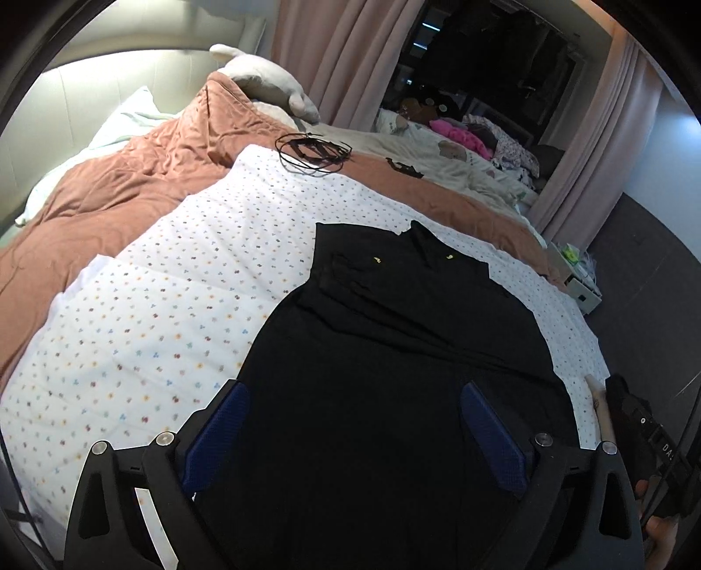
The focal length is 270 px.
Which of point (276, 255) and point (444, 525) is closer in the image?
point (444, 525)

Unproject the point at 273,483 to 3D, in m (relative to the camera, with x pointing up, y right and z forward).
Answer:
(-0.160, -0.069, 0.193)

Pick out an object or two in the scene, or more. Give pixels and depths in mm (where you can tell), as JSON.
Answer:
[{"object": "black collared garment", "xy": [394, 351], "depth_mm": 355}, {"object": "brown quilt", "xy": [109, 197]}, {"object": "black cable coil", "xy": [313, 151]}, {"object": "white dotted sheet", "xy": [175, 285], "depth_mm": 321}]

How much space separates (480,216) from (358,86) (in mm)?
1005

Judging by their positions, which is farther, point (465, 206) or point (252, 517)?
point (465, 206)

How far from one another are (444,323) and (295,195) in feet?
1.46

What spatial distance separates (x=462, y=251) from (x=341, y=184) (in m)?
0.37

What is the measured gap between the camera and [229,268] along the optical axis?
0.38m

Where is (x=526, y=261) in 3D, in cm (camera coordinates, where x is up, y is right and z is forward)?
(14.3, 59.3, 76.2)

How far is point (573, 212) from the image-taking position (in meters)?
1.23

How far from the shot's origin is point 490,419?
3.10 inches

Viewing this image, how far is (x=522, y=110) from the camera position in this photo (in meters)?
1.56

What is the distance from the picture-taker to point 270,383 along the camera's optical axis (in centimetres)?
26.4

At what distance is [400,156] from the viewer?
0.95 metres

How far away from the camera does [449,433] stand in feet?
0.94

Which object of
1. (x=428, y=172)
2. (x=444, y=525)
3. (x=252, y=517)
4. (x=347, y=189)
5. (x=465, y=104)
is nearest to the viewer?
(x=252, y=517)

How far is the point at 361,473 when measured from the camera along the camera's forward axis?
0.23m

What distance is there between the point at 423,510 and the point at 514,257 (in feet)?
2.61
